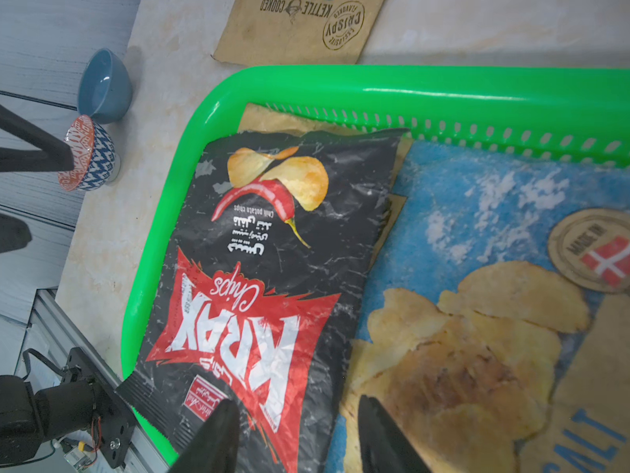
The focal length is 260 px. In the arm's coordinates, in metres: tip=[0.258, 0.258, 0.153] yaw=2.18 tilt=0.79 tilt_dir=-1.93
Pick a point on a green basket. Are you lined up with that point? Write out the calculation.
Green basket: at (458, 88)
Going straight down, the gripper lands at: (336, 379)
Error right in the picture ≈ 0.059 m
Error up in the picture ≈ 0.125 m
Picture right, in the arm's axes = (cos(yaw), sin(yaw)) = (cos(2.18), sin(2.18)) = (-0.572, 0.820)
Picture up, in the arm's axes = (-sin(yaw), cos(yaw)) = (-0.820, -0.572)
Move = error right × picture right + error up × picture up = 0.059 × (-0.572, 0.820) + 0.125 × (-0.820, -0.572) = (-0.136, -0.023) m
Target = tip + move = (0.258, 0.258) + (-0.136, -0.023) = (0.122, 0.235) m
Length of the move = √((-0.136)² + (-0.023)²) = 0.138 m
Lined up (within 0.02 m)? 0.138 ≥ 0.02, so no
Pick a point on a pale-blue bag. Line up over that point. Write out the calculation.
Pale-blue bag: at (477, 262)
Going straight down, the gripper lands at: (336, 379)
Error right in the picture ≈ 0.060 m
Error up in the picture ≈ 0.049 m
Picture right, in the arm's axes = (cos(yaw), sin(yaw)) = (cos(2.18), sin(2.18)) = (-0.572, 0.820)
Picture up, in the arm's axes = (-sin(yaw), cos(yaw)) = (-0.820, -0.572)
Move = error right × picture right + error up × picture up = 0.060 × (-0.572, 0.820) + 0.049 × (-0.820, -0.572) = (-0.074, 0.021) m
Target = tip + move = (0.258, 0.258) + (-0.074, 0.021) = (0.184, 0.279) m
Length of the move = √((-0.074)² + 0.021²) = 0.077 m
Lined up before moving (within 0.02 m)? 0.077 ≥ 0.02, so no
